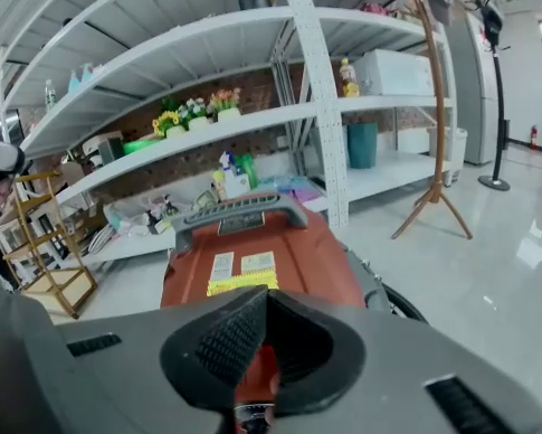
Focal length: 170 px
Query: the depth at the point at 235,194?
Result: 87.5 cm
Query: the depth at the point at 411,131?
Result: 126.3 cm
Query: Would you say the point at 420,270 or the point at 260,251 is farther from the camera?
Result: the point at 420,270
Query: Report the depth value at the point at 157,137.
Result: 91.8 cm
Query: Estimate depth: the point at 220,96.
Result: 68.6 cm
